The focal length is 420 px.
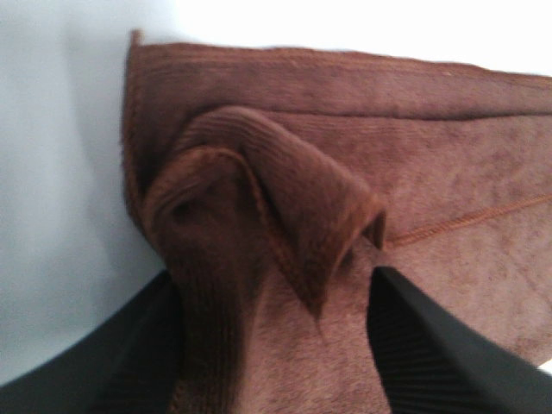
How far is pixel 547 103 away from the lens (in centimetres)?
21.1

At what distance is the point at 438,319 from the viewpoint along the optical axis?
3.49 inches

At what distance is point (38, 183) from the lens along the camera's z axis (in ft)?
0.343

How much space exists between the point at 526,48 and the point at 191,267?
0.619 feet

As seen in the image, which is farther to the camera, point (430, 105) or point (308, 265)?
point (430, 105)

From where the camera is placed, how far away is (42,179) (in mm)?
105

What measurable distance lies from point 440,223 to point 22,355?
0.502 ft

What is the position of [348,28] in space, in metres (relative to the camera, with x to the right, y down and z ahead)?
(0.025, -0.055, 0.147)

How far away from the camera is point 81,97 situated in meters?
0.107

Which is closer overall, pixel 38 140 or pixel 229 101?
pixel 38 140

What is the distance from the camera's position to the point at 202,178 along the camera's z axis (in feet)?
0.359

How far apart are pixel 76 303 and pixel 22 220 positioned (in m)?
0.025

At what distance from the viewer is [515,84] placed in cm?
19.7

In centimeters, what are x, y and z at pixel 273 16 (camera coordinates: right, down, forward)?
(0.0, -5.3, 13.2)

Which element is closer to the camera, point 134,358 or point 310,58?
point 134,358

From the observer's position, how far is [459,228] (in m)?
0.187

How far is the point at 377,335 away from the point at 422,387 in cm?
2.7

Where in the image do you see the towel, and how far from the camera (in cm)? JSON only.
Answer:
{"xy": [285, 208], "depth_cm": 11.5}
